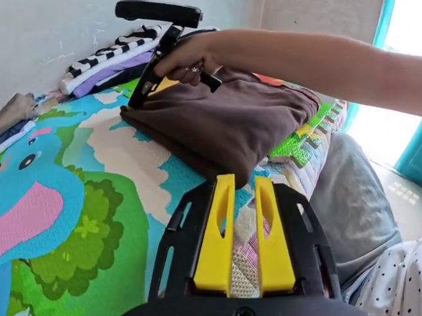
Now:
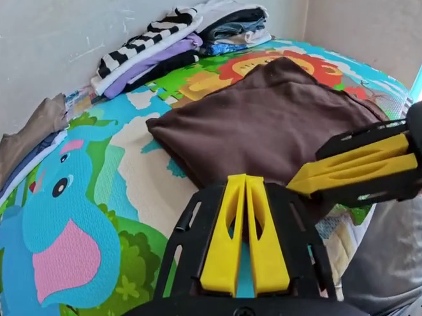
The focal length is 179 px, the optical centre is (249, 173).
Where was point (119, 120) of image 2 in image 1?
[87, 111]
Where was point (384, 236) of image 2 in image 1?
[336, 205]
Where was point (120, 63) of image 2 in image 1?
[91, 65]
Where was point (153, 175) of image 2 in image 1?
[121, 141]
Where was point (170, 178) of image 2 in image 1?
[136, 143]
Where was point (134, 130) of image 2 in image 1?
[103, 116]
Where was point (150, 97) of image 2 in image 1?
[116, 96]
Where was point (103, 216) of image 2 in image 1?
[70, 173]
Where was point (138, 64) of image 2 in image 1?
[106, 68]
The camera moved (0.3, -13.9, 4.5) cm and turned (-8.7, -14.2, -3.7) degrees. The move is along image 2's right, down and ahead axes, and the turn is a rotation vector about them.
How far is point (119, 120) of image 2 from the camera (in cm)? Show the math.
Same point in image 1: (87, 111)
Lens distortion: too large to triangulate
Depth by eye ≈ 45.1 cm
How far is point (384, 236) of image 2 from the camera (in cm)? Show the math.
Same point in image 1: (336, 205)
Lens distortion: too large to triangulate
Depth by eye ≈ 43.1 cm
